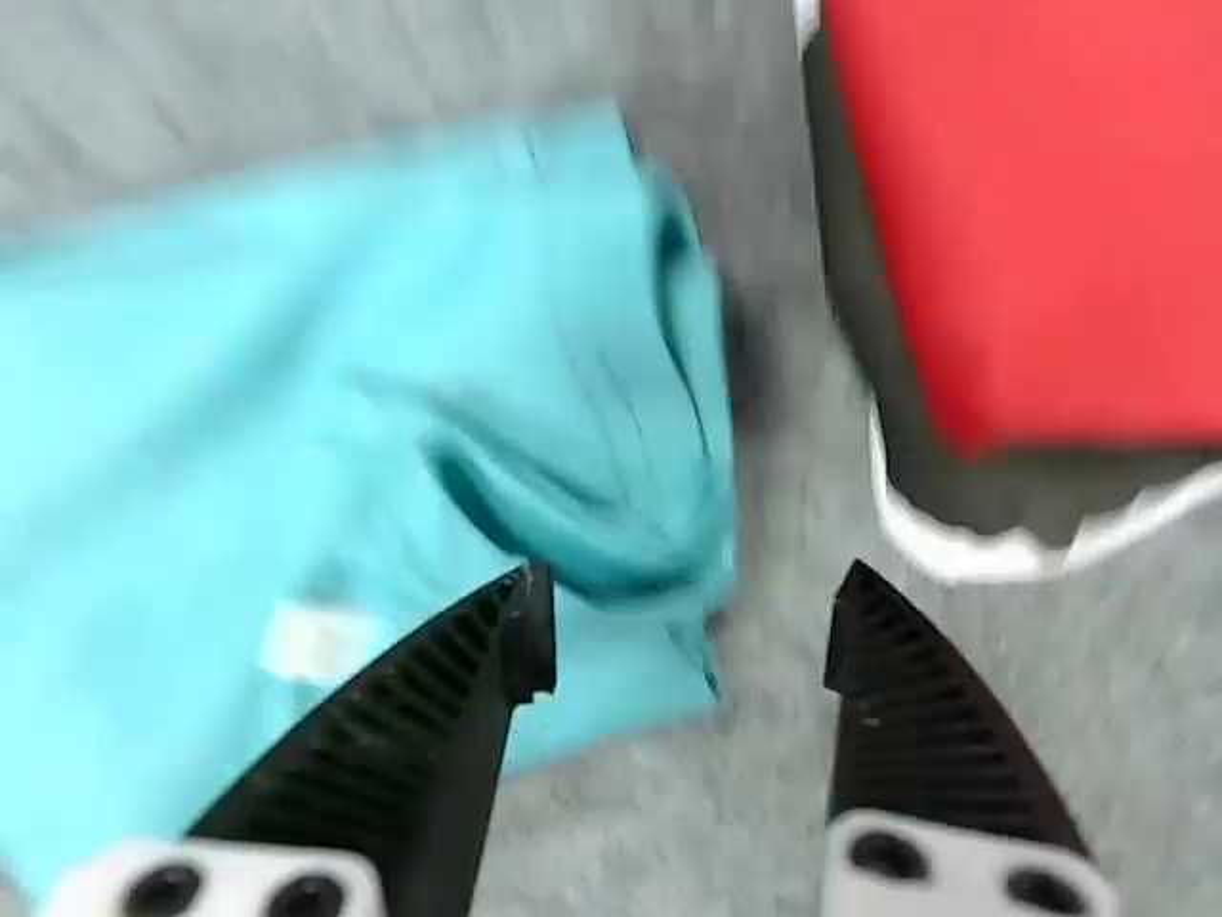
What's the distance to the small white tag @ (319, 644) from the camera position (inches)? The small white tag @ (319, 644) sits about 8.2 in away.
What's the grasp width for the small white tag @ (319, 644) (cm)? Close to 2.3 cm.
